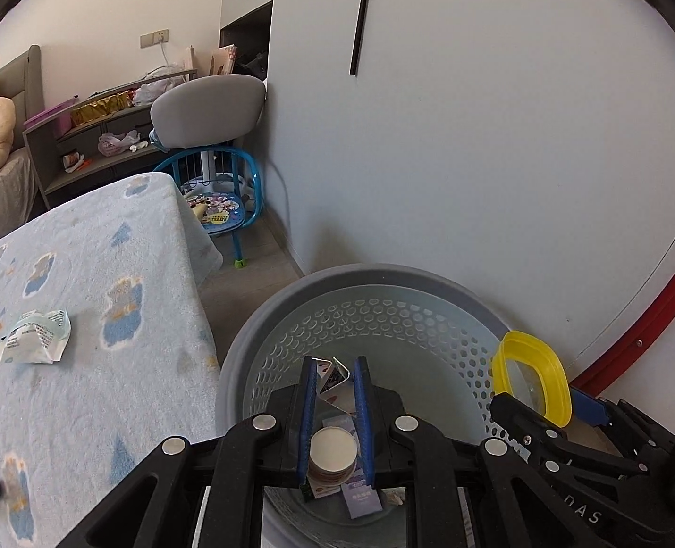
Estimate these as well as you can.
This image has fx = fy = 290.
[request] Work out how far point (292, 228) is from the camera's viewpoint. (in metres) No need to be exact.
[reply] Approximately 0.90 metres.
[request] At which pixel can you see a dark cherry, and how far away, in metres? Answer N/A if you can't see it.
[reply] N/A
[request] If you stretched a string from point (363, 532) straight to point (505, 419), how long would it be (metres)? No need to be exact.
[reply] Approximately 0.28 metres.
